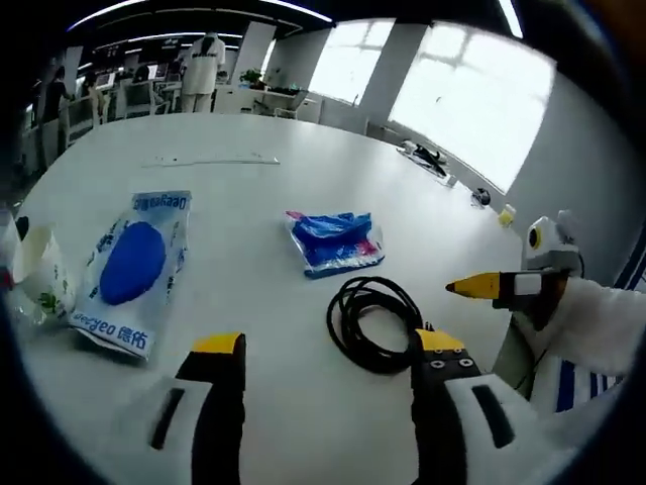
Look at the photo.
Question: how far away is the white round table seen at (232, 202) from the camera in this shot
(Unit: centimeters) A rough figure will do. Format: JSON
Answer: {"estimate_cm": 30}

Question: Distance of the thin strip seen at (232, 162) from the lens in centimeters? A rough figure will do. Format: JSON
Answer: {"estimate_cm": 40}

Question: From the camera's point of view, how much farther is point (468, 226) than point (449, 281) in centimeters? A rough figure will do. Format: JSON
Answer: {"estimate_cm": 29}

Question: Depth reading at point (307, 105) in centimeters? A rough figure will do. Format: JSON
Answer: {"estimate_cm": 298}

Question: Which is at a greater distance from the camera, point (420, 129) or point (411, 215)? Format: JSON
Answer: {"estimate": "point (420, 129)"}

